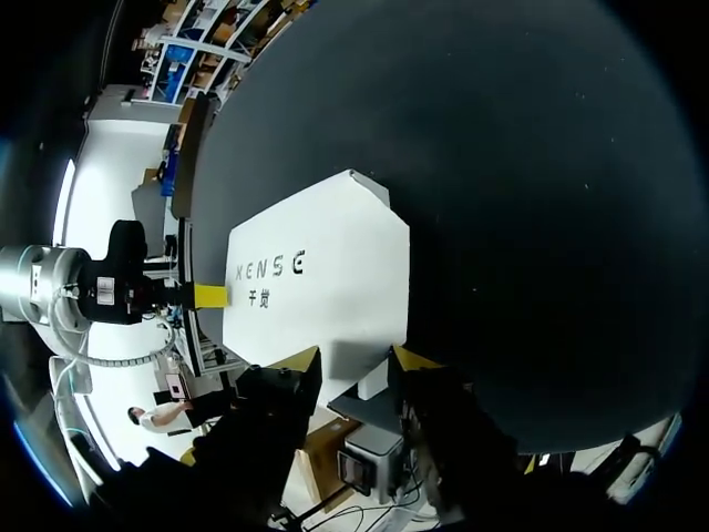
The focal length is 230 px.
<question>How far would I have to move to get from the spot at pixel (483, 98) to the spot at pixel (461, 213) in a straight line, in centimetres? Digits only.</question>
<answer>8.5</answer>
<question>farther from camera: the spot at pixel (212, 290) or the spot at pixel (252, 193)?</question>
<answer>spot at pixel (252, 193)</answer>
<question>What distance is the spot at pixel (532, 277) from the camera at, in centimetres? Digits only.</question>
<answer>10.1</answer>
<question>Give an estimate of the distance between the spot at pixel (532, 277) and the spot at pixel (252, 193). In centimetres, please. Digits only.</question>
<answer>34.1</answer>
